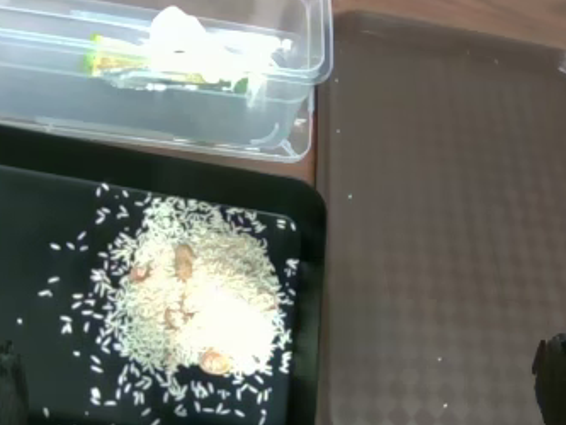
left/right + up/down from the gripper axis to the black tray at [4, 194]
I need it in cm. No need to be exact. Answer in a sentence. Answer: It's 19 cm left and 11 cm down in the gripper's frame.
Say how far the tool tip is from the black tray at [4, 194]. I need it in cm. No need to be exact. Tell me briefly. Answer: I'd put it at 35 cm.
